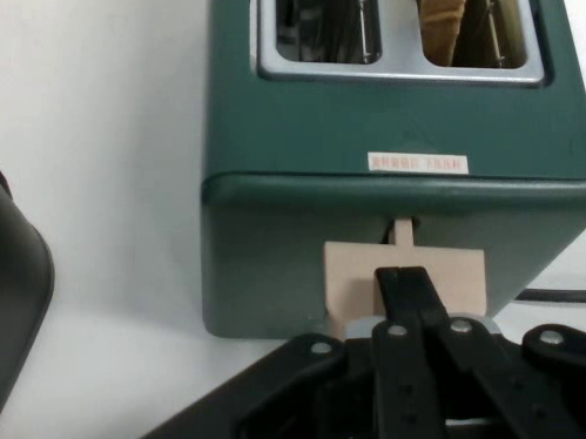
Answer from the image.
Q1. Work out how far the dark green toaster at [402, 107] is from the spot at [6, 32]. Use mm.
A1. 290

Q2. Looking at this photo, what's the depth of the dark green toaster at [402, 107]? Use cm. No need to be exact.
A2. 22

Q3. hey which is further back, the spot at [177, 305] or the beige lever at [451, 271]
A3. spot at [177, 305]

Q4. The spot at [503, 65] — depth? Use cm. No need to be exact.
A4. 25

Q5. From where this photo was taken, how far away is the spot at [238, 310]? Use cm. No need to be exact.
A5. 30

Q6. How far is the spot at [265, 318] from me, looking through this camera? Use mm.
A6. 314

